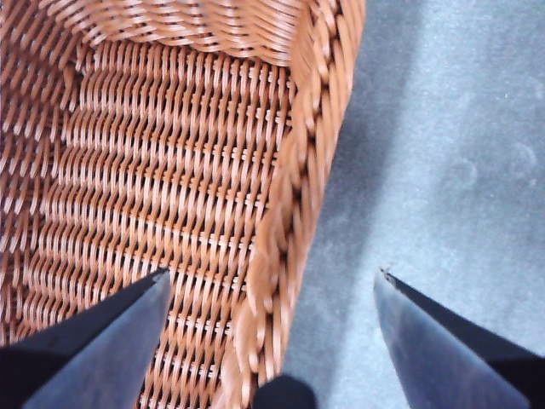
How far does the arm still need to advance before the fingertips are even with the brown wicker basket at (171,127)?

88 mm.

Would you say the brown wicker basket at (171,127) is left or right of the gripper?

Left.

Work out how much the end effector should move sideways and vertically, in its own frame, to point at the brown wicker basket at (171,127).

56 mm left and 36 mm up.

